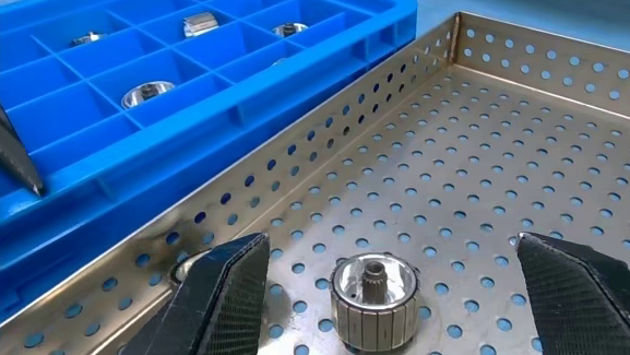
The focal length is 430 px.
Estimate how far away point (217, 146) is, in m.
0.202
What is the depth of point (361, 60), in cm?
25.5
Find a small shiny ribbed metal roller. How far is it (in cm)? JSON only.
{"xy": [373, 285], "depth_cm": 16.2}
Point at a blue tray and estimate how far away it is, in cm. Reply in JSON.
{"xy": [116, 165], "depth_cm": 16.9}
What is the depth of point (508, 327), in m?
0.178
